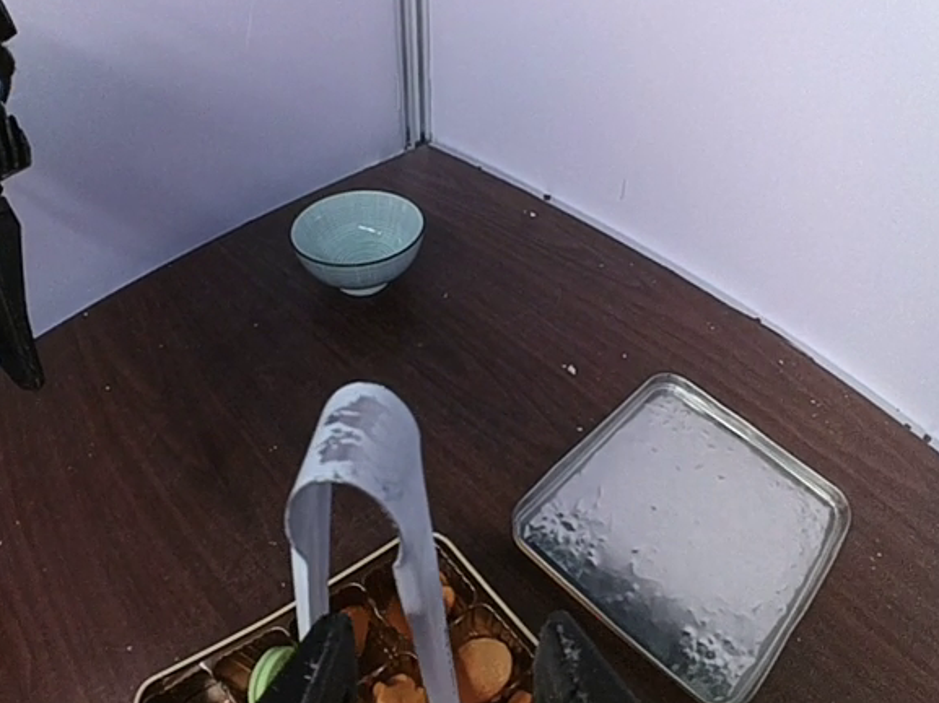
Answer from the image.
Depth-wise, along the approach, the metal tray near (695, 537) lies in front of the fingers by 17.0 centimetres.
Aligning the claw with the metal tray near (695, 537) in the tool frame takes 16.2 centimetres right and 14.9 centimetres down.
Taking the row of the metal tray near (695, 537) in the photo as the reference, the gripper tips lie below it.
